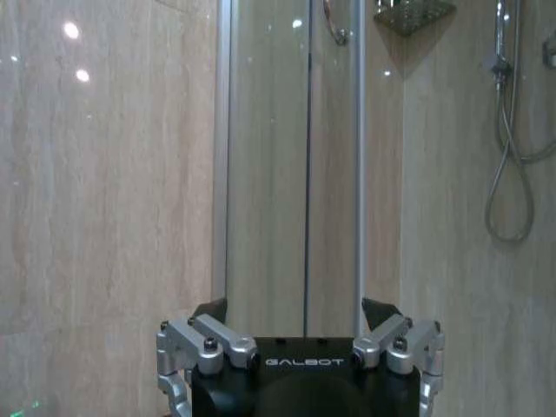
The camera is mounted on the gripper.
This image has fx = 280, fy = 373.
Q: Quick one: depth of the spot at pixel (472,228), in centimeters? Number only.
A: 102.6
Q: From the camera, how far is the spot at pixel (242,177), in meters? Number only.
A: 0.797
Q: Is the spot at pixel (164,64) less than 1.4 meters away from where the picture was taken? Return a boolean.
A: true
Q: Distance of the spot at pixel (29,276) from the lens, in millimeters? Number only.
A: 609
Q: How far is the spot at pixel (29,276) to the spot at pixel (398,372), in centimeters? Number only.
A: 76.1
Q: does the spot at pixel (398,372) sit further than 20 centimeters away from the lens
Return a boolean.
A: false
